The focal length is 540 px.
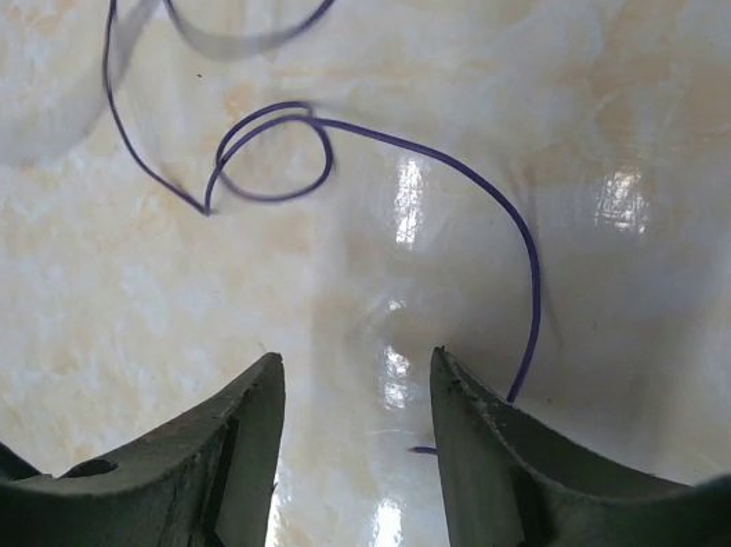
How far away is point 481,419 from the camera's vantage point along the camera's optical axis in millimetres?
96

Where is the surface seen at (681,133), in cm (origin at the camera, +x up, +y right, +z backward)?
(2.9, 6.5, -11.1)

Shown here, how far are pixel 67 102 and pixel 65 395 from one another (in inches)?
5.88

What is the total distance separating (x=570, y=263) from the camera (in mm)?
127

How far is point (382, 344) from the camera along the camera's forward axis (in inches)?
6.36

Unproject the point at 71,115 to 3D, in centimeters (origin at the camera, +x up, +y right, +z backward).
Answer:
(7.1, -13.2, -24.4)

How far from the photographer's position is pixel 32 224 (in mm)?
280

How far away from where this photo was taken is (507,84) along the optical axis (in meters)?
0.13

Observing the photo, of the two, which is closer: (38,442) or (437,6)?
(437,6)

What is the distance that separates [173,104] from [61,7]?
0.09 m

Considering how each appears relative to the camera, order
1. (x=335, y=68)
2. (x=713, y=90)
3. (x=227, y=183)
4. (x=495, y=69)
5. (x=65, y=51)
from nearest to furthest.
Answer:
(x=713, y=90) < (x=495, y=69) < (x=335, y=68) < (x=227, y=183) < (x=65, y=51)

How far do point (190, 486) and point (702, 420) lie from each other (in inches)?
4.19

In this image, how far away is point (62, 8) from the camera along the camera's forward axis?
23.7 centimetres

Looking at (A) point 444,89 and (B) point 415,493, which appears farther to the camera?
(B) point 415,493

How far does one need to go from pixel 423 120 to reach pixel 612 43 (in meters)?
0.05

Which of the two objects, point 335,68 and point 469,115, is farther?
point 335,68

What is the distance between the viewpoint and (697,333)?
0.11 m

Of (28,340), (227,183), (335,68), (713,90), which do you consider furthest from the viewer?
(28,340)

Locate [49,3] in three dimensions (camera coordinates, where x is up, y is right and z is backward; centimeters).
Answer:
(12.0, -14.0, -24.3)

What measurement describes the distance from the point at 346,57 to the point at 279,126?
0.03m

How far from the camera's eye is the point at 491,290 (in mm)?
139

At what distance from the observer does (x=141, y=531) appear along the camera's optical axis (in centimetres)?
5.3
